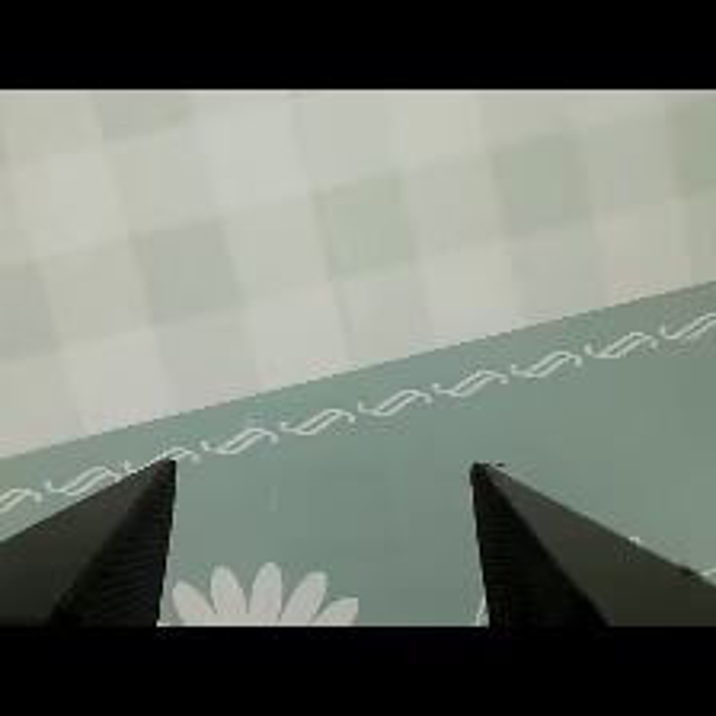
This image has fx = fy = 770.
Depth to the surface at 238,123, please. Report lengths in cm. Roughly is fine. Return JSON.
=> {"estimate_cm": 32}
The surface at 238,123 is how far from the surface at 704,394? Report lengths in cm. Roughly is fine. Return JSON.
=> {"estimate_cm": 24}
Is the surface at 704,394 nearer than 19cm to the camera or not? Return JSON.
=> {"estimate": false}
